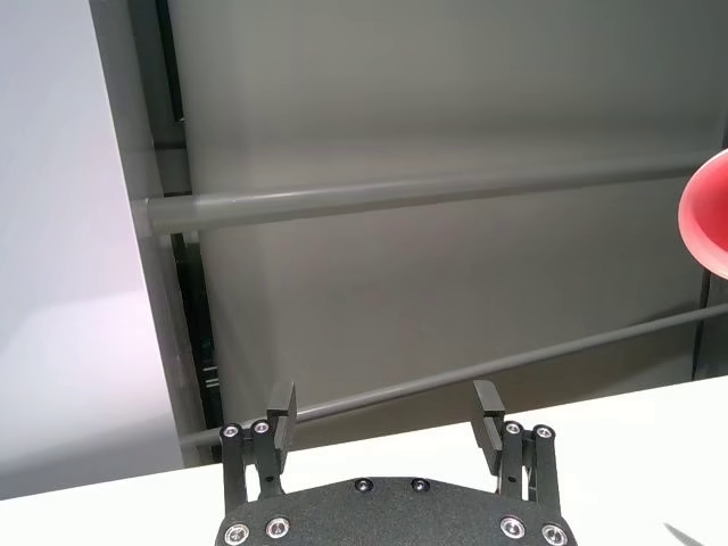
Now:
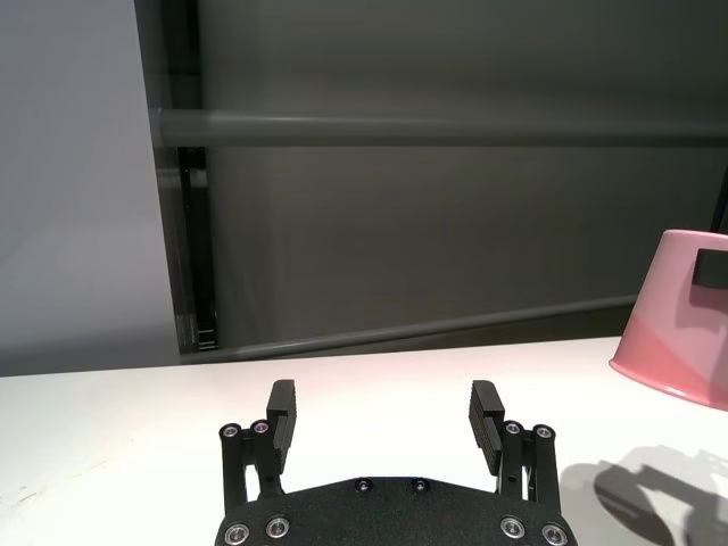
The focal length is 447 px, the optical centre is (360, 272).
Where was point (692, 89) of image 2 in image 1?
[672, 118]
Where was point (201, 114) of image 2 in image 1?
[188, 200]
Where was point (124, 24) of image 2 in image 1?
[105, 137]
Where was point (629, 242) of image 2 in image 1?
[630, 272]
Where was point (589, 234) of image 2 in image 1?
[589, 268]
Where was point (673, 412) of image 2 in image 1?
[700, 489]
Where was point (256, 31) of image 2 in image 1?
[240, 106]
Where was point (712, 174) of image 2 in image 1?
hidden
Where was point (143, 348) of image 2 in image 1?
[142, 450]
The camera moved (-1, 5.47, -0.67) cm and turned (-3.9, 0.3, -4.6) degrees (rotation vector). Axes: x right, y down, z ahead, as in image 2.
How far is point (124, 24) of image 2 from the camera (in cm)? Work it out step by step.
In image 1: (105, 137)
Lens distortion: small
Without the rotation = (105, 137) rotated by (3.9, -0.3, 4.6) degrees = (109, 82)
Disparity in y = 82 - 24 = 58 px
Pixels from centre = 82 - 272 = -190 px
Depth = (focal length * move down - pixels from centre * move ahead) / disparity = (447 * 5.47 - (-190) * (-0.67)) / 58 = (2445.09 - 127.3) / 58 = 2317.79 / 58 = 40.0 cm
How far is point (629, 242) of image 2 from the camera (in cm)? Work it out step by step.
In image 1: (630, 272)
Lens distortion: small
Without the rotation = (630, 272) rotated by (3.9, -0.3, 4.6) degrees = (627, 263)
Disparity in y = 263 - 242 = 21 px
Pixels from centre = 263 - 272 = -9 px
Depth = (focal length * move down - pixels from centre * move ahead) / disparity = (447 * 5.47 - (-9) * (-0.67)) / 21 = (2445.09 - 6.03) / 21 = 2439.06 / 21 = 116.1 cm
